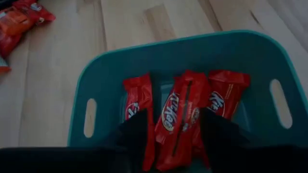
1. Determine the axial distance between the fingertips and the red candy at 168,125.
The red candy at 168,125: 2.4 cm.
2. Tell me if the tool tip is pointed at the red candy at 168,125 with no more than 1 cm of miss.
no
